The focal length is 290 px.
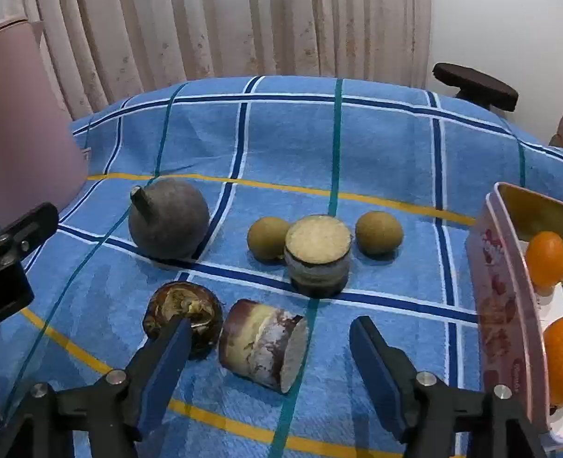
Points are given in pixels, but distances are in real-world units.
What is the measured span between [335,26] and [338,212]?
4.398 feet

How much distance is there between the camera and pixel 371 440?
0.092 meters

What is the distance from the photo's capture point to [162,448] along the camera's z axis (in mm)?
90

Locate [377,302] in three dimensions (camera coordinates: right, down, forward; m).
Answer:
(0.051, 0.039, 0.143)

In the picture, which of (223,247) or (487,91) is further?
(487,91)

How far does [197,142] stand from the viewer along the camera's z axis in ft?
0.767

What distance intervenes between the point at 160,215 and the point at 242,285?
6.0 cm

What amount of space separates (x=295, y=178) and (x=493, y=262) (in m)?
0.148

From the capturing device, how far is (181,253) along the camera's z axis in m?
0.160

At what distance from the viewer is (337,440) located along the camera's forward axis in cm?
9.3

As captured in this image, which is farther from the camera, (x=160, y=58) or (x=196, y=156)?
(x=160, y=58)

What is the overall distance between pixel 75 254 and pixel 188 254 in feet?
0.322

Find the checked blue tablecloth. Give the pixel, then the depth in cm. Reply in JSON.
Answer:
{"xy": [382, 149], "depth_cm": 19.6}

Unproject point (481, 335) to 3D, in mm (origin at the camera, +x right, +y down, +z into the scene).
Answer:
(109, 55, 118)

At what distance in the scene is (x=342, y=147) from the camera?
204 mm

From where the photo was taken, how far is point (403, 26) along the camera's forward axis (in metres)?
1.396

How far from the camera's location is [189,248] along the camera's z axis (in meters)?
0.162

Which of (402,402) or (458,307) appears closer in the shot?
(402,402)
